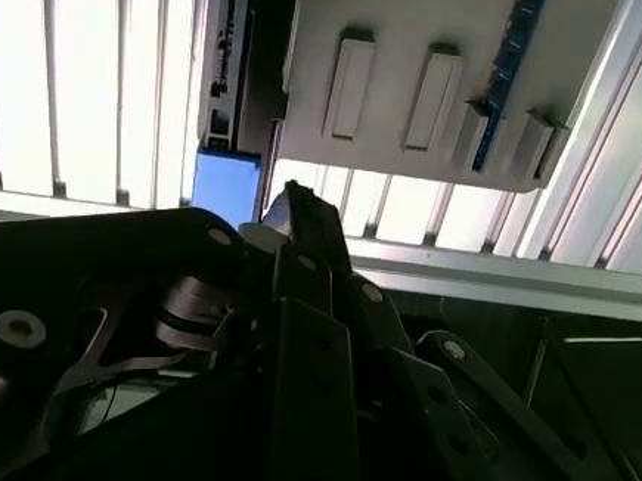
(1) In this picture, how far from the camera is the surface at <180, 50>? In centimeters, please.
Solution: 31.7 cm
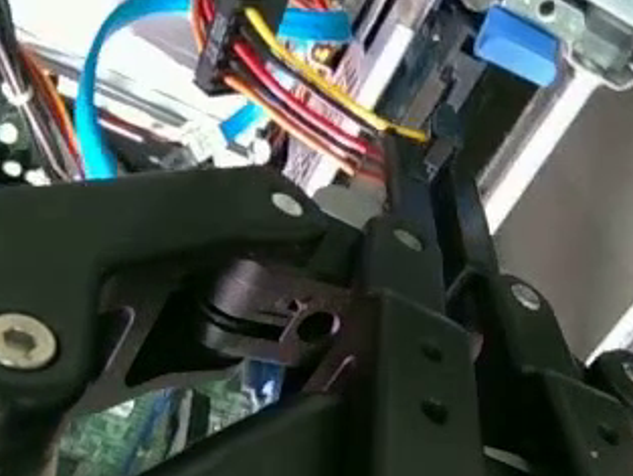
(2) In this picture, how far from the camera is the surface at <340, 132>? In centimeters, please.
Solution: 15.5 cm
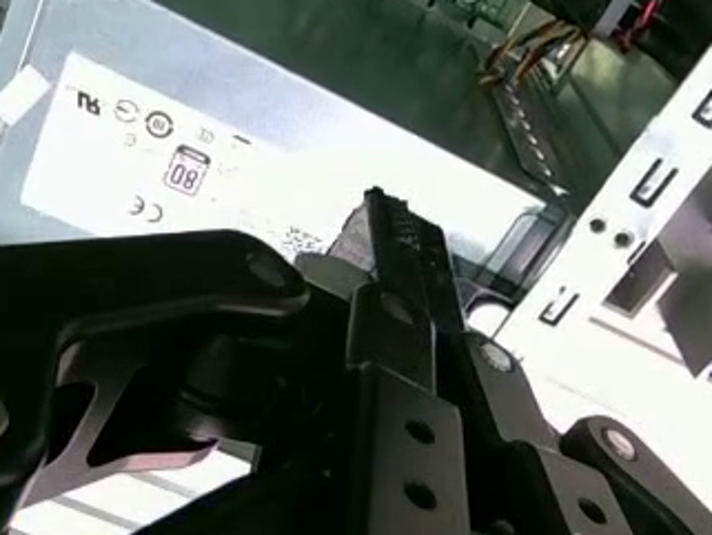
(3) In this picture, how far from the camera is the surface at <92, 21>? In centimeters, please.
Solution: 19.8 cm
